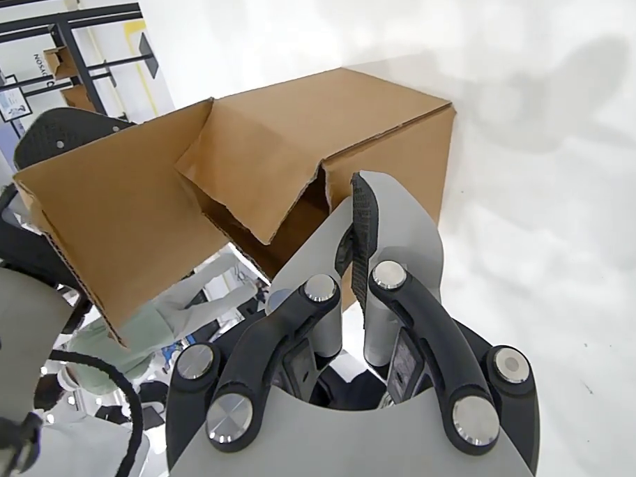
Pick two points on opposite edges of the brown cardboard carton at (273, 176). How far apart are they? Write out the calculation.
Real size ≈ 16.1 cm
Edge pixels: (59, 249), (454, 115)
Apparent size = √((454 − 59)² + (249 − 115)²) = 417 px
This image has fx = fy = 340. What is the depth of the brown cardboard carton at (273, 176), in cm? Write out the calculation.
Depth = focal length × real size / apparent size = 340 × 16.1 / 417 = 13.1 cm
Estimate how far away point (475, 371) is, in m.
0.065
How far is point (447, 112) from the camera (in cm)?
15.4
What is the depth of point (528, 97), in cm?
13.2
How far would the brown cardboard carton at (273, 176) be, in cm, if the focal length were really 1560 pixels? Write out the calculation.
Depth = focal length × real size / apparent size = 1560 × 16.1 / 417 = 60.2 cm
